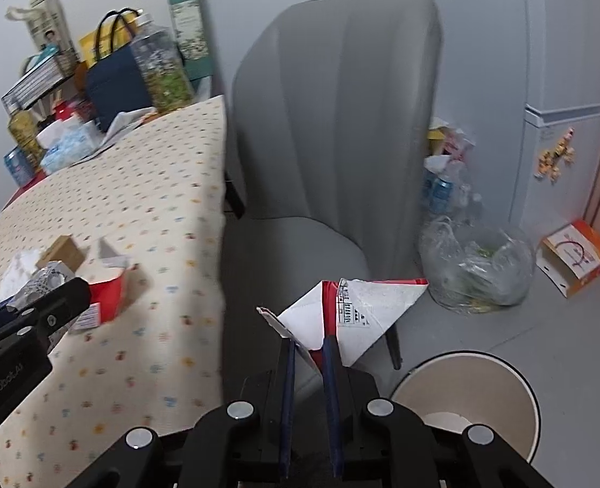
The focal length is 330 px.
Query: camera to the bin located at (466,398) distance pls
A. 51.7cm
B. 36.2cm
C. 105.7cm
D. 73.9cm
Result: A. 51.7cm
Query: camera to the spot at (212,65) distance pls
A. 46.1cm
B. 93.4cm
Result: B. 93.4cm
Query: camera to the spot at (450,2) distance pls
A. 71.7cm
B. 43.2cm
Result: A. 71.7cm
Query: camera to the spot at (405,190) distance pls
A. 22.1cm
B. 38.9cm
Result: B. 38.9cm
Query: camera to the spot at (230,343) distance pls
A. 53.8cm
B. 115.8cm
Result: A. 53.8cm
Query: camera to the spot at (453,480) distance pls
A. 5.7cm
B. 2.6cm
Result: A. 5.7cm
